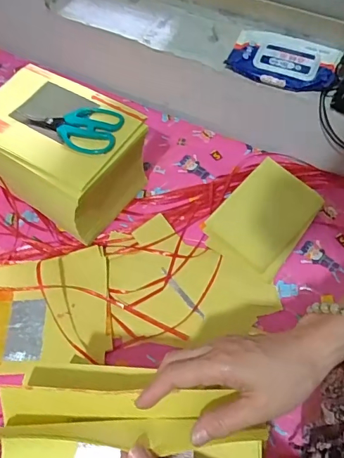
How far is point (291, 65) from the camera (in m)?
0.679
